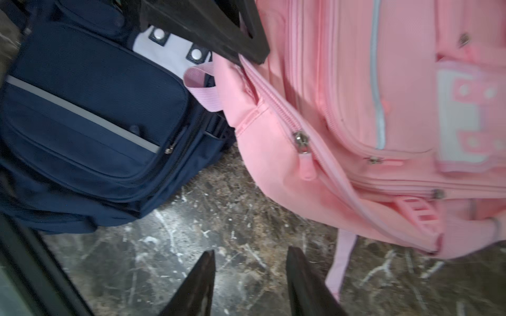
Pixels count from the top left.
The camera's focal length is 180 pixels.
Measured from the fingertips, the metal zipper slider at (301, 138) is 8.0 cm away.
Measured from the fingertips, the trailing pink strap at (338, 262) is 23.2 cm away.
